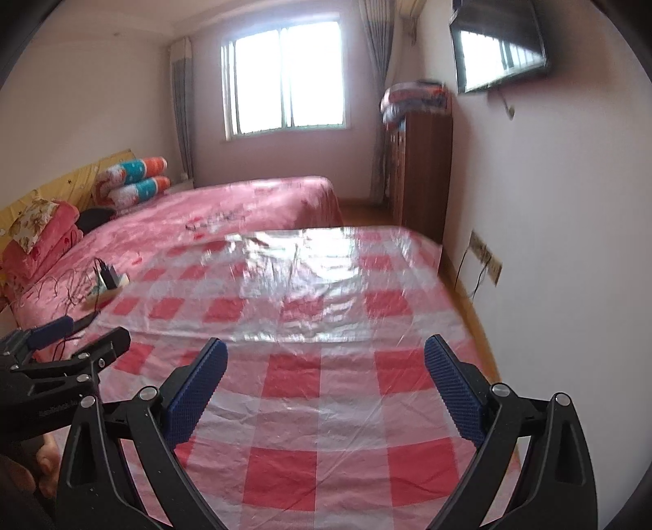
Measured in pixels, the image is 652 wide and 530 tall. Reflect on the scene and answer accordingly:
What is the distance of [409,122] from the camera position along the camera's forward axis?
4.153 feet

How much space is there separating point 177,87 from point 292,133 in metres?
1.685

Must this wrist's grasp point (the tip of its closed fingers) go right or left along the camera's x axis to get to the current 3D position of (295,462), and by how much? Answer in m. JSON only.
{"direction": "left", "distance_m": 0.028}

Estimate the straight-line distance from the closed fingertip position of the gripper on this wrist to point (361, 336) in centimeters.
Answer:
16.3

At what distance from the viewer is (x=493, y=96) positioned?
0.674 m

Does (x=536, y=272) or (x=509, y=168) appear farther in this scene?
(x=509, y=168)

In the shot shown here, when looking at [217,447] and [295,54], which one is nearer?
[217,447]

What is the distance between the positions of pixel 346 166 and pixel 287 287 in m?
2.423

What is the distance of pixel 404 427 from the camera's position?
0.180m

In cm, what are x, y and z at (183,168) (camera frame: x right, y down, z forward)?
(-182.7, -127.8, 260.9)

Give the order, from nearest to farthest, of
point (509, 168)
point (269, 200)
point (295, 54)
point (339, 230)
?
point (339, 230)
point (509, 168)
point (269, 200)
point (295, 54)

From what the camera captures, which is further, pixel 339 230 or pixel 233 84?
pixel 233 84

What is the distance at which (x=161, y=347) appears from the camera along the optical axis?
27.0 centimetres

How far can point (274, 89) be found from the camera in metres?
2.234

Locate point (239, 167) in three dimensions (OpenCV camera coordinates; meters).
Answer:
(-1.034, -1.198, 2.644)

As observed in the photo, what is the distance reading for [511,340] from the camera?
68.9cm

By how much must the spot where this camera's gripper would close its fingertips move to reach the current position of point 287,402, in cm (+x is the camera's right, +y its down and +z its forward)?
(-4.0, 8.8, 8.3)

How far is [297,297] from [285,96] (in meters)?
2.749

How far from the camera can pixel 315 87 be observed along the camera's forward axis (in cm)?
217.4

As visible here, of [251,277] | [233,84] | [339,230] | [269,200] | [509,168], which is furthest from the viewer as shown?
[233,84]

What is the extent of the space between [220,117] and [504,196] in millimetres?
2928

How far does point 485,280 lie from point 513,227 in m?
0.308

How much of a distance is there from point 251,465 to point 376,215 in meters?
2.375

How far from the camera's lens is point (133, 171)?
1.513 m

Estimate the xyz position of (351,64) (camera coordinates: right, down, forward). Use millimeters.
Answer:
(236, -2087, 1912)

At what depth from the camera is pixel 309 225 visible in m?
1.188

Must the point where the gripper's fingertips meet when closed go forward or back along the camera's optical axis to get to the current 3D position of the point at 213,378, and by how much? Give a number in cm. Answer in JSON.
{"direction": "back", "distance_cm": 3.6}
